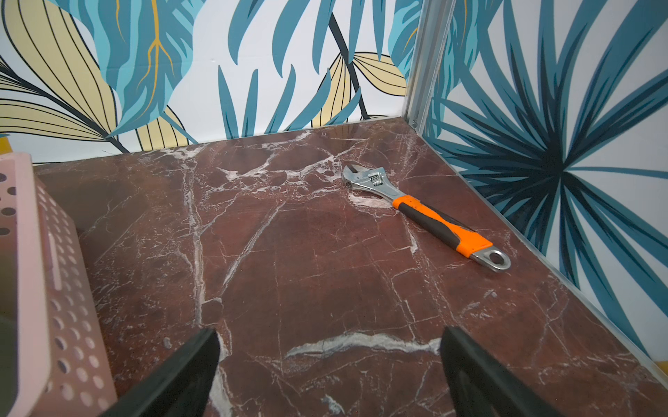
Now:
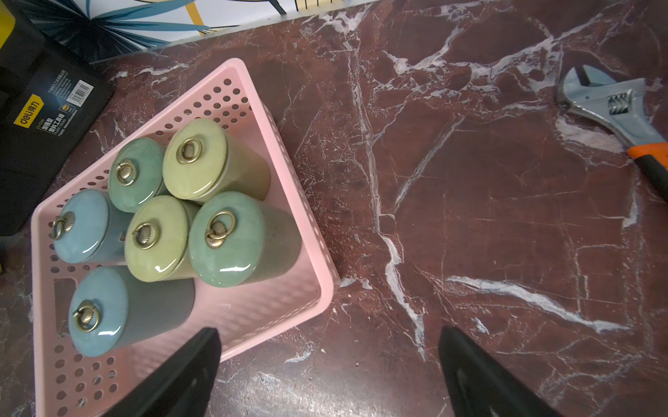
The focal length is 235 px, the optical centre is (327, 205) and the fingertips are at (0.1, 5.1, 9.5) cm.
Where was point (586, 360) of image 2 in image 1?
[441, 393]
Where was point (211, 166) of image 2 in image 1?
out of view
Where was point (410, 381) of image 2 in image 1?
out of view
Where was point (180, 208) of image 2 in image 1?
out of view
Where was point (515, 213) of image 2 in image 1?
[338, 264]
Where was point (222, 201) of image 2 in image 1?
out of view
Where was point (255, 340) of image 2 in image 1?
out of view
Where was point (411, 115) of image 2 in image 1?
[240, 206]
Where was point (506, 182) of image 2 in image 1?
[325, 241]
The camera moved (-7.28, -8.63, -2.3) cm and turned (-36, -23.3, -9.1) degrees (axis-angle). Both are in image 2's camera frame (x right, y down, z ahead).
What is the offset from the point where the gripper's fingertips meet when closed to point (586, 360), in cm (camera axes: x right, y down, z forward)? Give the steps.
Match in image 1: (441, 393)
Lens distortion: small
With the camera's turn undone = (441, 393) rotated by (36, 23.3, 9.1) degrees = (513, 256)
Shift in y = 256 - 360 = -104 px
Pixels from centre = 256 - 205 = 51 px
Depth = (focal length * move down - pixels from centre * move ahead) / shift = (235 * (-8.63) - 51 * (-2.3)) / (-104) = (-2028.05 - (-117.3)) / (-104) = -1910.75 / (-104) = 18.4 cm
Right of the camera ~ 20.3 cm
Down from the camera ~ 11.4 cm
Offset = (right, down, depth) - fingertips = (20.3, 11.4, 18.4) - (0.1, 5.1, 9.5) = (20.2, 6.3, 8.9) cm
Between the fingers? no
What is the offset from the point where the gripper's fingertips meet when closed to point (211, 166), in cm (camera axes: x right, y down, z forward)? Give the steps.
Match in image 1: out of view, so can't triangulate
Depth by eye ~ 22.5 cm
Right of the camera ~ -11.2 cm
Down from the camera ~ -3.5 cm
Offset = (right, down, depth) - fingertips = (-11.2, -3.5, 22.5) - (0.1, 5.1, 9.5) = (-11.3, -8.6, 13.0) cm
Between the fingers? no
